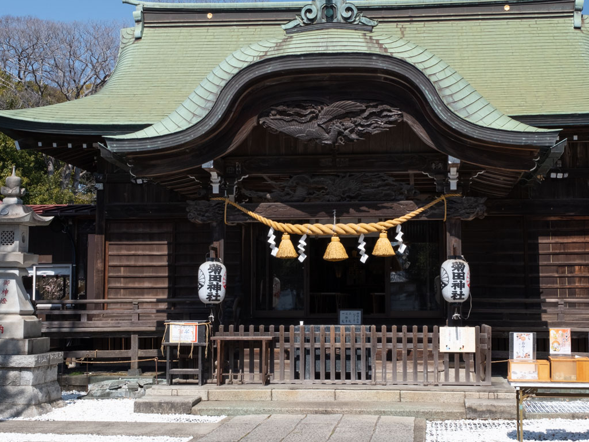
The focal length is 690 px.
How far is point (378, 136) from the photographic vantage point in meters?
11.3

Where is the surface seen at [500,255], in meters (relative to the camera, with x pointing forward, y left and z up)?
(13.66, -4.12, -0.68)

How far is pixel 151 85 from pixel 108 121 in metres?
2.50

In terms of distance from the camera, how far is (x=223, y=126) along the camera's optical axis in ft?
34.6

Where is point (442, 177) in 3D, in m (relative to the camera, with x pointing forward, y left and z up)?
(10.91, -2.36, 0.69)

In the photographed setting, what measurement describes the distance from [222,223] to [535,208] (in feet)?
20.6

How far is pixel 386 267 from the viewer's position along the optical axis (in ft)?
46.5

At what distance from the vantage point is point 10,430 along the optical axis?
32.2 ft

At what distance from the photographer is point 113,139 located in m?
10.6

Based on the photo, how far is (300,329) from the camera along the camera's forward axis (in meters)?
10.8

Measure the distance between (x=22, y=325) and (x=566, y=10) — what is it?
1342cm

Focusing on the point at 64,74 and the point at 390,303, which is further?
the point at 64,74

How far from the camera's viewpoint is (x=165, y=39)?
17175mm

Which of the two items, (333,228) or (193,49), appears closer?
(333,228)

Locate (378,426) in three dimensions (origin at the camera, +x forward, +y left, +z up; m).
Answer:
(9.14, -1.12, -2.71)

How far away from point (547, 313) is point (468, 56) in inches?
241

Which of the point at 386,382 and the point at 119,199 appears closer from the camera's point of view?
the point at 386,382

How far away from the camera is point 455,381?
34.8 ft

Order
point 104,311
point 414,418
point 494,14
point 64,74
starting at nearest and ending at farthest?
point 414,418
point 104,311
point 494,14
point 64,74

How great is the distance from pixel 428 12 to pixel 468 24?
100 cm

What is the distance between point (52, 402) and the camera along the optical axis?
11.5m

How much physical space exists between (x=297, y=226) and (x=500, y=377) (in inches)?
164

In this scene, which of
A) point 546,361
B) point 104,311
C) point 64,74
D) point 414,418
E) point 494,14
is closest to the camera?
point 546,361
